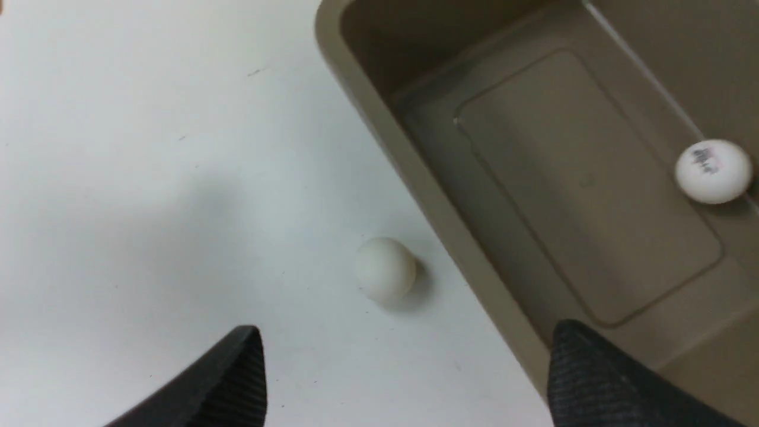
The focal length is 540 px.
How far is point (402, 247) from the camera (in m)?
0.326
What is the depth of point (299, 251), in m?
0.355
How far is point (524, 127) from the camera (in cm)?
36.7
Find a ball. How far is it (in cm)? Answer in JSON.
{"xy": [713, 168], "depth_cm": 31.7}
